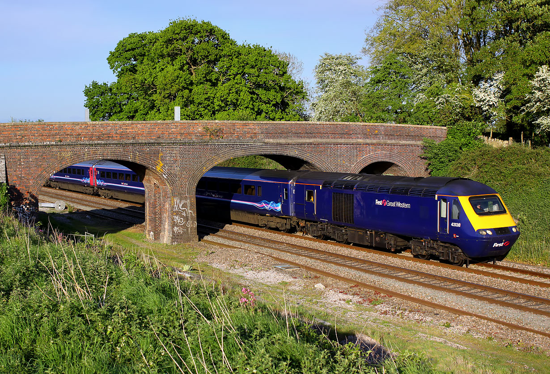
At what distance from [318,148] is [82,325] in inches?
744

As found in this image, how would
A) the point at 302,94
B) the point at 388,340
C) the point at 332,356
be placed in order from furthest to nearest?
the point at 302,94, the point at 388,340, the point at 332,356

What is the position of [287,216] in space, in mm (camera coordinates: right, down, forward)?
(600, 1379, 23094)

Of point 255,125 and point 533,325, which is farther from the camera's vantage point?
point 255,125

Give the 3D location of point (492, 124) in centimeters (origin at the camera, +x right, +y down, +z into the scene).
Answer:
(1291, -374, 2919)

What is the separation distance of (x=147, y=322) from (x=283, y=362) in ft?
10.5

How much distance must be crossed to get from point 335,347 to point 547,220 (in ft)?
47.8

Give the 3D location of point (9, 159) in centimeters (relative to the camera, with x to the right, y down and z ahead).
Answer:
(-1070, -111, 1978)

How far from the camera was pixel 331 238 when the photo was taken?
21578 mm

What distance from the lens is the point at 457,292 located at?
1349cm

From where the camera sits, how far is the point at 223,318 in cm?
818

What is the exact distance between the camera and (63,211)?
3241 centimetres

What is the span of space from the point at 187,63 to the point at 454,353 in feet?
116

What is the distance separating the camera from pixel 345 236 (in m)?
20.4

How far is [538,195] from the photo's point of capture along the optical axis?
66.4 ft

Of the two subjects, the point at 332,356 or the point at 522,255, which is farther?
the point at 522,255

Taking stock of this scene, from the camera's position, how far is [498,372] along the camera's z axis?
8.56m

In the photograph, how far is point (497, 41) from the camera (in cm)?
2862

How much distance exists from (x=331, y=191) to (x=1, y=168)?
13.3m

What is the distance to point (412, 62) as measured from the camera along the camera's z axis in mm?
38312

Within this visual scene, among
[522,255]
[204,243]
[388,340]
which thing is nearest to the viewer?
[388,340]

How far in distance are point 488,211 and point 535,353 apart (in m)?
6.78

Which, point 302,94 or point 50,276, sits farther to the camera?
point 302,94
